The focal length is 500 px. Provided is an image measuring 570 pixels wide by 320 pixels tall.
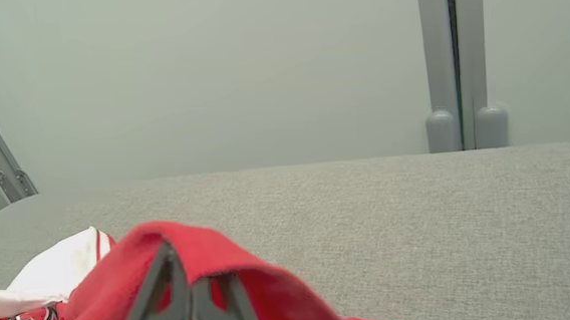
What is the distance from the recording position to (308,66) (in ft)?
2.787

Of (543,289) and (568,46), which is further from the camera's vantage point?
(568,46)

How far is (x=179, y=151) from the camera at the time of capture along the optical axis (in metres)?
1.007

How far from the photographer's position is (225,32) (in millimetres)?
849

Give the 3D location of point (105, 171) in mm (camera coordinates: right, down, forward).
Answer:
(-407, 22, 1085)

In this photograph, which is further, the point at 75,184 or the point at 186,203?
the point at 75,184

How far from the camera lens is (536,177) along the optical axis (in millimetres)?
423

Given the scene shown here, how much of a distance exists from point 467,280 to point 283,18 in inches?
22.88

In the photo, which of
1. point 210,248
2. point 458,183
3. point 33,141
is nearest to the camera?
point 210,248

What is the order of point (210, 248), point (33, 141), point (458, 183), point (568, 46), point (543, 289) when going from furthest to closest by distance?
point (33, 141) > point (568, 46) > point (458, 183) > point (543, 289) > point (210, 248)

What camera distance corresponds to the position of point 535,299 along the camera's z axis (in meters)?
0.310

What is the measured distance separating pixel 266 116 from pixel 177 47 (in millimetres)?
203

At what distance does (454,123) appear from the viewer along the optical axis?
83.5 cm

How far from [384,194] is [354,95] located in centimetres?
43.9

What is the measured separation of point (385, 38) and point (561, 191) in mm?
453

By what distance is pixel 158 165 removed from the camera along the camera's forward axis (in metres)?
1.042

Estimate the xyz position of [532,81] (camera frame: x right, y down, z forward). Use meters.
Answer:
(0.333, -0.105, 0.778)

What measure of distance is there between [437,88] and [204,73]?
37.9cm

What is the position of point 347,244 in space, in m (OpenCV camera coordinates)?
(0.046, 0.064, 0.388)

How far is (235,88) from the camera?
35.43 inches

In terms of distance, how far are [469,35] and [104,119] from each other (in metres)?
0.676

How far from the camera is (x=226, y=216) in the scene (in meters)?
0.465

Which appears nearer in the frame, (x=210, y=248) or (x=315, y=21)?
(x=210, y=248)
